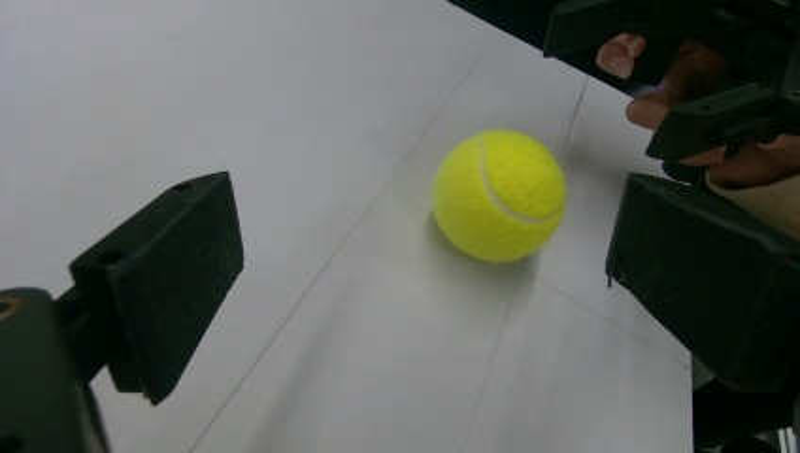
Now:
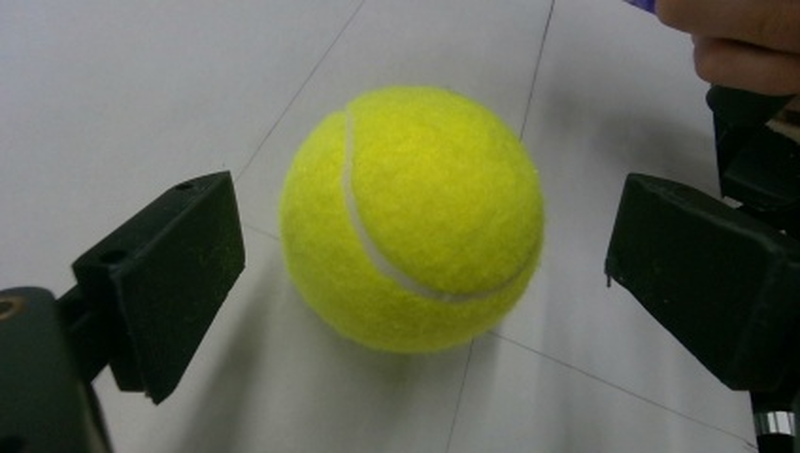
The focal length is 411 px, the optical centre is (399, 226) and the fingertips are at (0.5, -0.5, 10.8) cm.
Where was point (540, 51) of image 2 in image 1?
[571, 124]
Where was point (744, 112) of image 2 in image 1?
[684, 174]
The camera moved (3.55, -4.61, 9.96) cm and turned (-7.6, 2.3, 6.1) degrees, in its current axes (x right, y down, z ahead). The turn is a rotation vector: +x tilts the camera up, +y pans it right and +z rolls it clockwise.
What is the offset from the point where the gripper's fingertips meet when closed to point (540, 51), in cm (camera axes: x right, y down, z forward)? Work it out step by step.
Match in image 1: (571, 124)
Lens distortion: small
Corrected for the turn = (571, 124) rotated by (7.6, -2.3, -6.1) degrees = (544, 48)
Disparity in x = 544 - 540 = 4 px, too small to triangulate
Depth ≈ 22.0 cm
Right of the camera = (x - centre x) · depth / focal length = (540 - 399) · 22.0 / 411 = 7.5 cm
Down from the camera = (y - centre y) · depth / focal length = (51 - 226) · 22.0 / 411 = -9.4 cm
From the fingertips = (right, down, depth) - fingertips = (7.5, -9.4, 22.0) - (0.5, -0.5, 10.8) = (7.0, -8.9, 11.2) cm
Between the fingers? no
